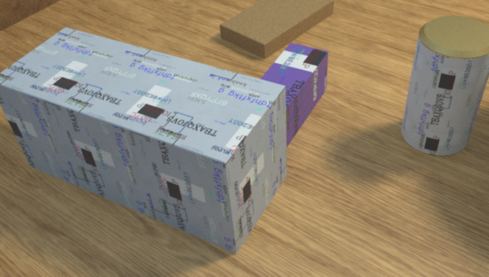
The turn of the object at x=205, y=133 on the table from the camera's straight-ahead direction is 58°.
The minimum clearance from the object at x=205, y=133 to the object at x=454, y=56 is 5.0 inches.
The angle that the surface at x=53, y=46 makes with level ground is 0°.
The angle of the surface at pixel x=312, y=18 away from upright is 1°.
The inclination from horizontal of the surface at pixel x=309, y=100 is 90°.
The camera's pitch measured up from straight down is 48°.
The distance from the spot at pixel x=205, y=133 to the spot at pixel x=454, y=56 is 8.5 inches.
